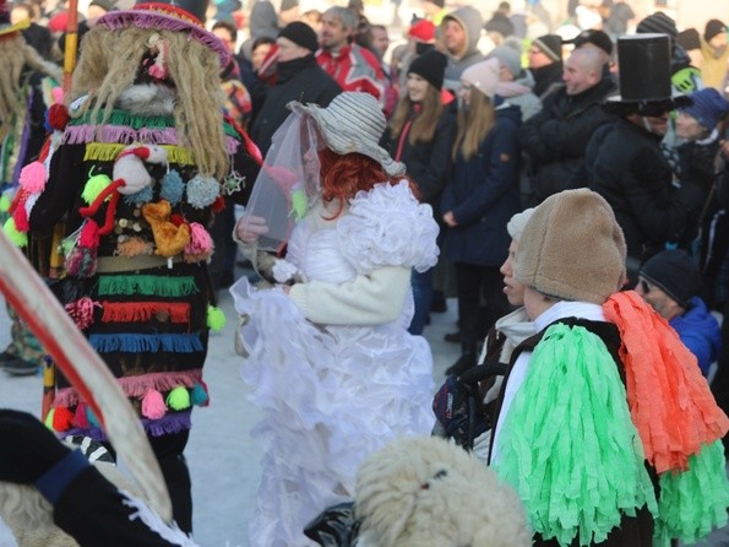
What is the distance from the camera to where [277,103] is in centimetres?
1419

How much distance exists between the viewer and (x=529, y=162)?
43.5 feet

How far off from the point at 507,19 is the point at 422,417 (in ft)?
54.8

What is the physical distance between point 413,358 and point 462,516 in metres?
4.41

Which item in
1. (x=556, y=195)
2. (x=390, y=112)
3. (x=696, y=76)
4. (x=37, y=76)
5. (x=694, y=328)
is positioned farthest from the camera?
(x=390, y=112)

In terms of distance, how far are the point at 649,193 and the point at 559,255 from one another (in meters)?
5.47

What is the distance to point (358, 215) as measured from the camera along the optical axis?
728 centimetres

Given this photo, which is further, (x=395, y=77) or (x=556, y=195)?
(x=395, y=77)

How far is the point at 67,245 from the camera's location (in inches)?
292

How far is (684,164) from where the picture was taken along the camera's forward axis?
12.1 meters

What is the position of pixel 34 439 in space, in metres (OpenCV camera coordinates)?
(-0.49, 0.25, 3.09)

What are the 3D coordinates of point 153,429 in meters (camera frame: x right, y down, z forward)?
(-0.76, 0.57, 7.50)

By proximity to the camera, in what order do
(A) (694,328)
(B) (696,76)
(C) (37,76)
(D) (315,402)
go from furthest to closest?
(B) (696,76)
(C) (37,76)
(A) (694,328)
(D) (315,402)

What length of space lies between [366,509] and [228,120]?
4797 mm

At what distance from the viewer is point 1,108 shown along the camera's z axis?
1176 centimetres

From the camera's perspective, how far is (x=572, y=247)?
5.39m

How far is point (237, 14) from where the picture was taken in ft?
85.5

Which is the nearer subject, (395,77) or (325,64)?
(325,64)

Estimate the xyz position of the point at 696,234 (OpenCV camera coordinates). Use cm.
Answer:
(192, -22, 1201)

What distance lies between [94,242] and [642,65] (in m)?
4.41

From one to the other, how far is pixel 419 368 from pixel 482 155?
237 inches

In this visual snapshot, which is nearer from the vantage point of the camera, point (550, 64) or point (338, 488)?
point (338, 488)

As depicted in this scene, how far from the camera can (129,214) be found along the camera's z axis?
745 cm
